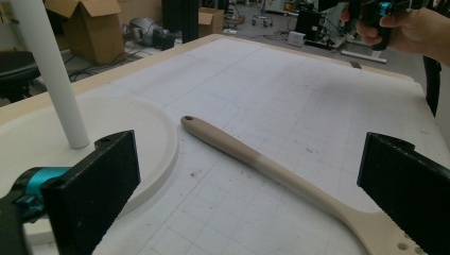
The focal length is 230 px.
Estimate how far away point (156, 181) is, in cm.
21.6
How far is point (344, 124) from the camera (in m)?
0.342
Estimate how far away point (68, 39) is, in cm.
215.3
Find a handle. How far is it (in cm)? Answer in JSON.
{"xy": [197, 126], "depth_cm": 28.5}
